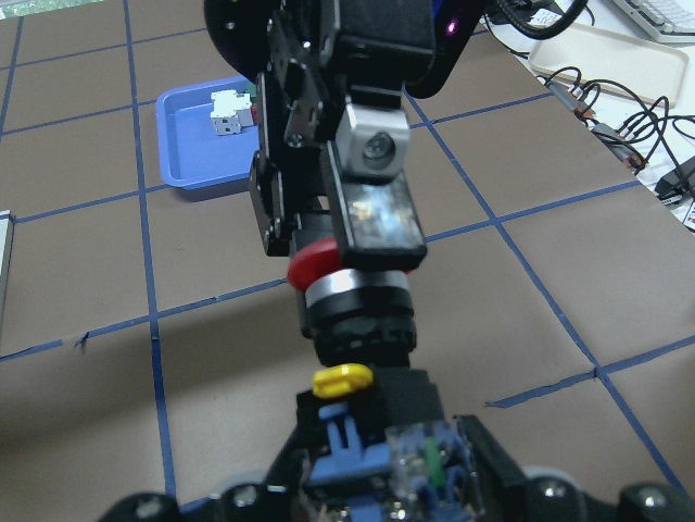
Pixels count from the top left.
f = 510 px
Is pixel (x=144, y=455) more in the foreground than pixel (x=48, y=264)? yes
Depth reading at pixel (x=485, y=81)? 919 mm
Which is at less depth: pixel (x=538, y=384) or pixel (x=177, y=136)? pixel (x=538, y=384)
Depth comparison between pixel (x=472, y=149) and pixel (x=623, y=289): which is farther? pixel (x=472, y=149)
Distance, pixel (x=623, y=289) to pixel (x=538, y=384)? 182 mm
